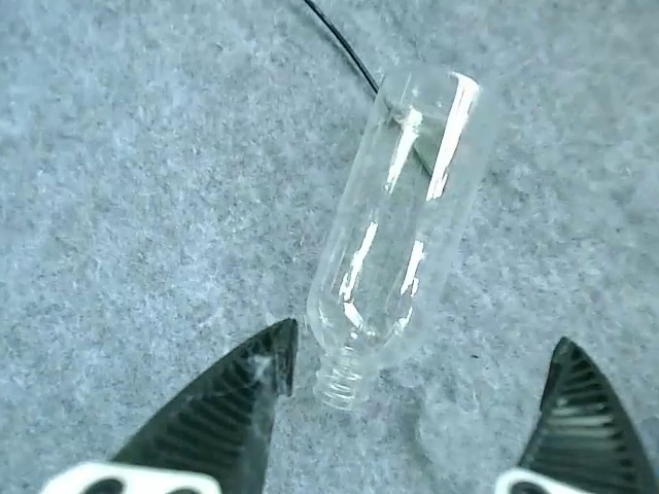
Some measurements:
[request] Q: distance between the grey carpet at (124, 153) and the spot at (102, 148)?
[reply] 0.9 cm
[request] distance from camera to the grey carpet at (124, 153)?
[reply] 18.5 cm
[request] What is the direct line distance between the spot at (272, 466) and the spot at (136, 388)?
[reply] 6.0 cm
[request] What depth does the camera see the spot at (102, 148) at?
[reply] 18.5 cm
